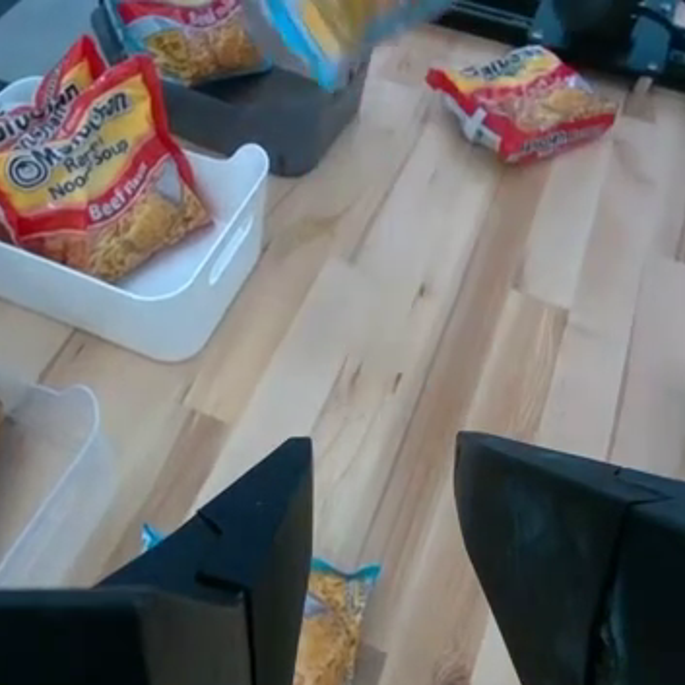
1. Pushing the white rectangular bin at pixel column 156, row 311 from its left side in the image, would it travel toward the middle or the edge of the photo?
The middle
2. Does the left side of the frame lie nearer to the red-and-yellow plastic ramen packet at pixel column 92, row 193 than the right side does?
Yes
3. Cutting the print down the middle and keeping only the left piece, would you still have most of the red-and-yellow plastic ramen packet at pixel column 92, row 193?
Yes
